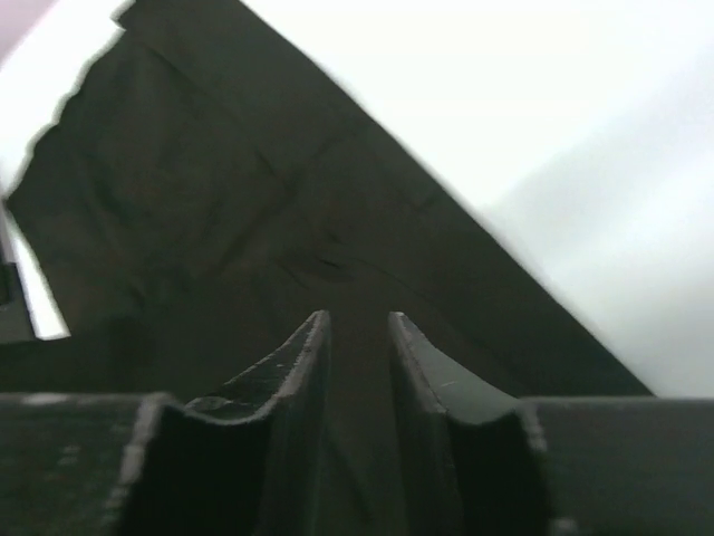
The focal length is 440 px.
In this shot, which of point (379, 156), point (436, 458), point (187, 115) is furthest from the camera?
point (187, 115)

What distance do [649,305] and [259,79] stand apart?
356 mm

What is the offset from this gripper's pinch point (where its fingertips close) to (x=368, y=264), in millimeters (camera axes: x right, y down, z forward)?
(6, -22, 174)

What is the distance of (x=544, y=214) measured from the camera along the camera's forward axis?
0.288 meters

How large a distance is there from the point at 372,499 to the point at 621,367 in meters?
0.176

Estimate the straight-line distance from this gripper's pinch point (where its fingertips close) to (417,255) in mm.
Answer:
169

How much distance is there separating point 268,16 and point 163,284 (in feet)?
0.886

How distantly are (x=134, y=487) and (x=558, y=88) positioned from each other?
0.340m

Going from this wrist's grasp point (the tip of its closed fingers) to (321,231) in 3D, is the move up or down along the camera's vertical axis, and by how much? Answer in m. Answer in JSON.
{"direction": "up", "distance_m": 0.048}

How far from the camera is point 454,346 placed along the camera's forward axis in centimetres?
28.9

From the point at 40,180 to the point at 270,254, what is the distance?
342mm

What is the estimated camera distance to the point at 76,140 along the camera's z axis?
485 mm

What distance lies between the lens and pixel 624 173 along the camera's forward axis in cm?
27.5

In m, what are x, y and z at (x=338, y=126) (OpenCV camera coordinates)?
(-0.019, -0.117, 0.355)

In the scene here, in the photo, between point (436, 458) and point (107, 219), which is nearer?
point (436, 458)

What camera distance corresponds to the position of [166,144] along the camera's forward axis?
0.425 meters

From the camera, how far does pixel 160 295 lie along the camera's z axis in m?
0.393

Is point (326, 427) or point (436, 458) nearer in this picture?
point (436, 458)

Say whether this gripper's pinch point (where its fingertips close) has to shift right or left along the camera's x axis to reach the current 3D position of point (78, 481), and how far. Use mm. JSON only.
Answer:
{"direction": "left", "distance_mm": 19}

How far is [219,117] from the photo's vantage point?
40.4 cm

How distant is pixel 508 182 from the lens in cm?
30.1

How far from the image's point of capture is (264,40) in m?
0.400

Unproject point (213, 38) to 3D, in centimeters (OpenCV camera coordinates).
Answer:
(-14.5, -22.6, 42.0)

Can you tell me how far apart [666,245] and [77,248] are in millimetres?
517

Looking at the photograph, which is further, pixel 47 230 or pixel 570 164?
pixel 47 230

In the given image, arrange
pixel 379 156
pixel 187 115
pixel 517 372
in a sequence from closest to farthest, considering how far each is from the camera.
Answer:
pixel 517 372 < pixel 379 156 < pixel 187 115

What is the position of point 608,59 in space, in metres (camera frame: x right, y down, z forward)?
(0.167, -0.143, 0.292)
